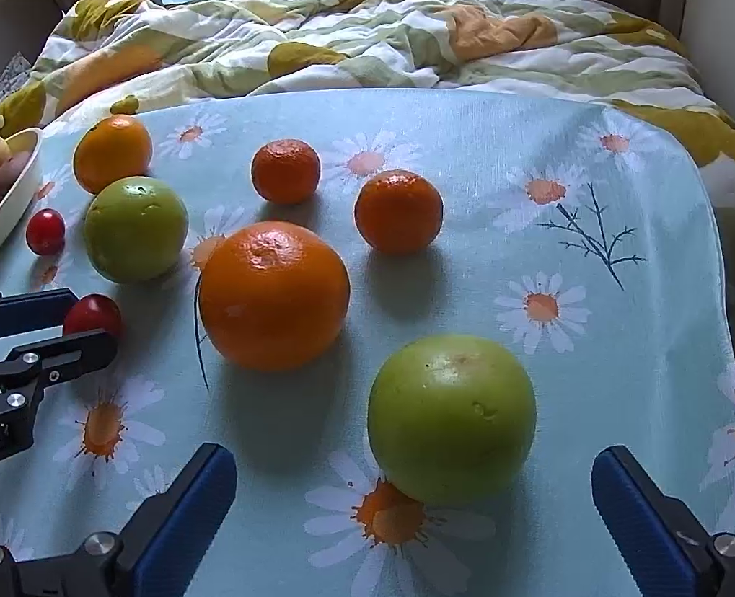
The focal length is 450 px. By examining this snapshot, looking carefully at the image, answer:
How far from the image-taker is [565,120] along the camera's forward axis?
0.819 ft

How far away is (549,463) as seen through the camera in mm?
139

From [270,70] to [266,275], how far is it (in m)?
0.659

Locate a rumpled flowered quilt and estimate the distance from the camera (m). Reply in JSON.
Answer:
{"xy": [352, 30], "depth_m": 0.806}

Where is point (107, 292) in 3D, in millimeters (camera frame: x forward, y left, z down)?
(219, 147, -6)

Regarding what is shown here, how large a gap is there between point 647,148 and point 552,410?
0.586ft

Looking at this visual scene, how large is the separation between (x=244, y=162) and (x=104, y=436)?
0.583 ft

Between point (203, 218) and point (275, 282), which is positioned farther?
point (203, 218)

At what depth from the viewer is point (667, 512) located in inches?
2.62

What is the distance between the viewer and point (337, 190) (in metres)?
0.233

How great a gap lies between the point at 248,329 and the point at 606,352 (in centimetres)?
13.7

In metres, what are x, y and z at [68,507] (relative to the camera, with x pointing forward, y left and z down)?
(0.150, 0.139, 0.090)

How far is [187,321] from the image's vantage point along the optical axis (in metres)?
0.197

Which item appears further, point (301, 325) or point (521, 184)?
point (521, 184)

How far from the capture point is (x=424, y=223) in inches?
7.08

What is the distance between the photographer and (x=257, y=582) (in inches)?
5.06

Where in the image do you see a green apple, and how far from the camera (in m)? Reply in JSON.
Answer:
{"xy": [451, 417], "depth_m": 0.111}

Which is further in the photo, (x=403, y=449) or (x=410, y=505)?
(x=410, y=505)

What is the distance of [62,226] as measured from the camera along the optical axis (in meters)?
0.247
